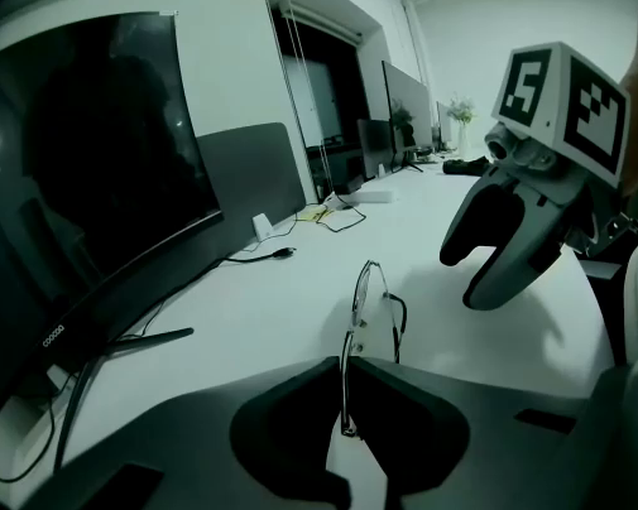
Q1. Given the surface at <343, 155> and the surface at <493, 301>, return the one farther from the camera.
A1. the surface at <343, 155>

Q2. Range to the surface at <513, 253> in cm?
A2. 8.8 cm

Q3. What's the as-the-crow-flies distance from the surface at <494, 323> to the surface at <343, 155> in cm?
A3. 130.9 cm

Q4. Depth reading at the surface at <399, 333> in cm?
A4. 15.9 cm

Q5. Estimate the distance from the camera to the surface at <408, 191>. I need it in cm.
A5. 53.9 cm

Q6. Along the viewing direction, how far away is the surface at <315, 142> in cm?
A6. 125.8 cm

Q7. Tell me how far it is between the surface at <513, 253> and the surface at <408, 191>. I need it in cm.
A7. 51.4 cm

